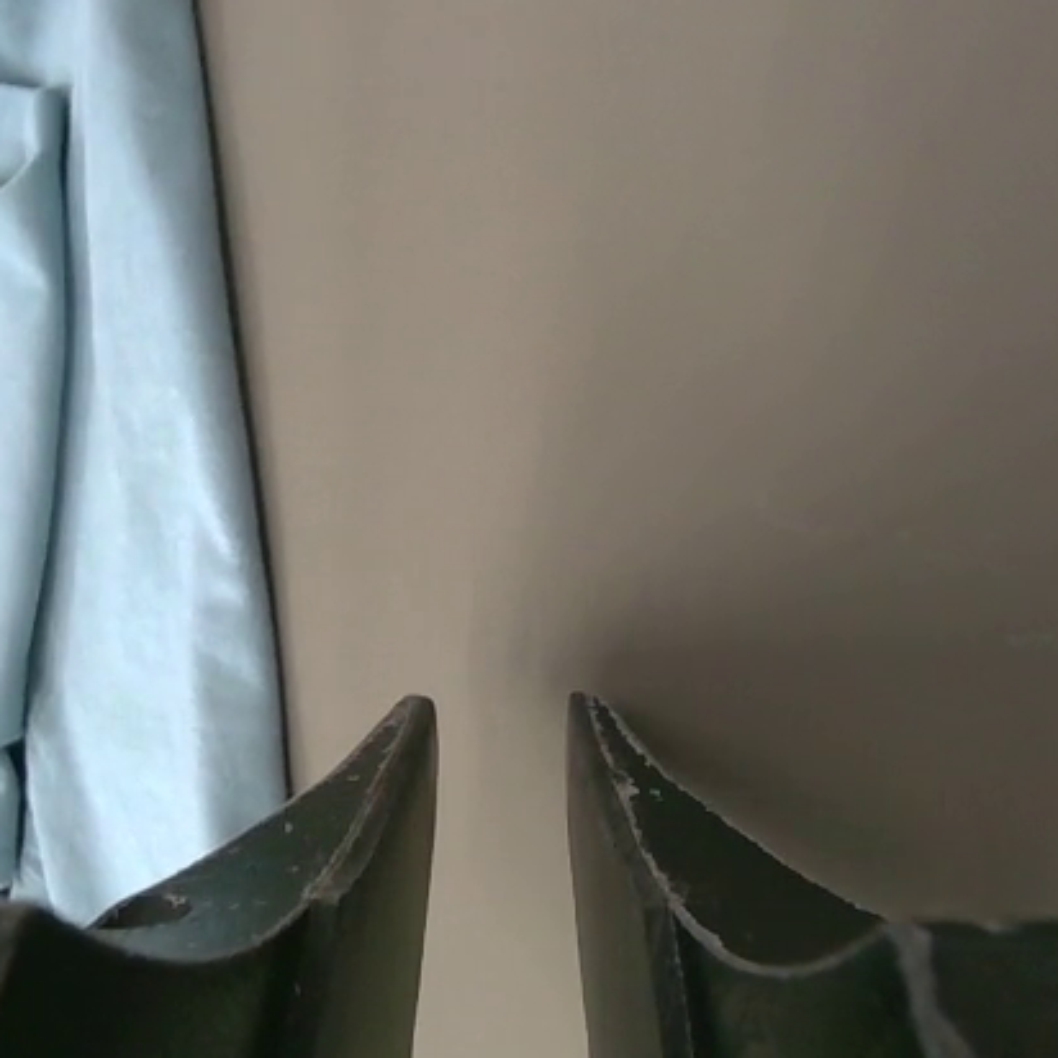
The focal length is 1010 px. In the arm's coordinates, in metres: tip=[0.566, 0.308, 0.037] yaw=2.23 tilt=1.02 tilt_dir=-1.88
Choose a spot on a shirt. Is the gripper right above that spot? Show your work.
Shirt: pixel (39, 468)
Spot straight below the gripper: (531, 707)
Offset right in the picture ≈ -0.150 m
Offset up in the picture ≈ 0.037 m
Picture right, in the arm's axes = (cos(yaw), sin(yaw)) = (cos(2.23), sin(2.23)) = (-0.612, 0.790)
Picture up, in the arm's axes = (-sin(yaw), cos(yaw)) = (-0.790, -0.612)
Move = offset right * picture right + offset up * picture up = -0.150 * (-0.612, 0.790) + 0.037 * (-0.790, -0.612) = (0.063, -0.141) m
Goal = tip + move = (0.566, 0.308) + (0.063, -0.141) = (0.629, 0.167) m
Distance to move = sqrt(0.063^2 + (-0.141)^2) = 0.154 m
Lined up (within 0.02 m)? 0.154 >= 0.02, so no
